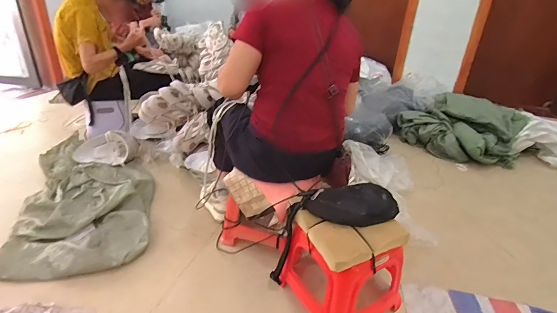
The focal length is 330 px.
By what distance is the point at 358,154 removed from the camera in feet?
5.749

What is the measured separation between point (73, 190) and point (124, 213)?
0.288m

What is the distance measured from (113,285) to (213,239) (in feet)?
1.166

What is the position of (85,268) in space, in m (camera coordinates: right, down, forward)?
(-0.643, 0.373, 1.098)

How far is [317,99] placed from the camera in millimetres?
1010

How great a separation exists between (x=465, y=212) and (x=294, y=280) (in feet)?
3.117

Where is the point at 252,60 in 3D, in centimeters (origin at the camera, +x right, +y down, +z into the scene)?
(-7.5, -27.7, 94.8)

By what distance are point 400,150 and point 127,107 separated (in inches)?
63.91

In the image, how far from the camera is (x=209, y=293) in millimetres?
1078

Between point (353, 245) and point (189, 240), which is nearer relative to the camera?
point (353, 245)

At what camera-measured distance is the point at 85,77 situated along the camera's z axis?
175.4cm

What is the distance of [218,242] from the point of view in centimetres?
123.4

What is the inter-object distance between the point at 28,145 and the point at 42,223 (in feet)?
3.025

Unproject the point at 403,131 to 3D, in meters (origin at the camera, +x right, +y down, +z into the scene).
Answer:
(0.820, -0.162, 2.159)

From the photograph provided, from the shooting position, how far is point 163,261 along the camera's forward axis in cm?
120.5

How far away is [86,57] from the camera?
1.651 m

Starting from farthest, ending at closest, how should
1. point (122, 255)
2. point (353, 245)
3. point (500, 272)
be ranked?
1. point (500, 272)
2. point (122, 255)
3. point (353, 245)

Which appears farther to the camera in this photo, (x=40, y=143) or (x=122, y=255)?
(x=40, y=143)

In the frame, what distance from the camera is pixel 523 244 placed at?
1.349 meters

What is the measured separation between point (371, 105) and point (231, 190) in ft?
5.537

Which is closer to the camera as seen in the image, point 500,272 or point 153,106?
point 500,272

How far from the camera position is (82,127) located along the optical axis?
206.3 centimetres

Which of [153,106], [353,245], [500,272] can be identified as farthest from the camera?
[153,106]
